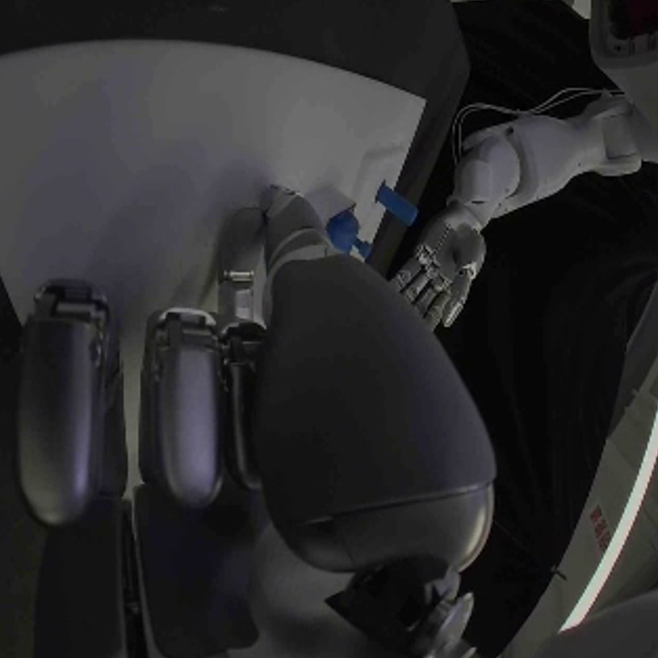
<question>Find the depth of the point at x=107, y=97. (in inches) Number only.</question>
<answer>1.9</answer>
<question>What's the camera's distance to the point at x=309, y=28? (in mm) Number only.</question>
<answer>98</answer>
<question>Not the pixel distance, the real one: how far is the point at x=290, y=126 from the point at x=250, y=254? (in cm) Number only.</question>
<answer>5.6</answer>
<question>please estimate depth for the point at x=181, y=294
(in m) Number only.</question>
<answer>0.119</answer>
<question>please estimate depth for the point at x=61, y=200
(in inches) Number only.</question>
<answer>2.0</answer>
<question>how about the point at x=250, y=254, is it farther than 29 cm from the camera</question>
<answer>No.</answer>
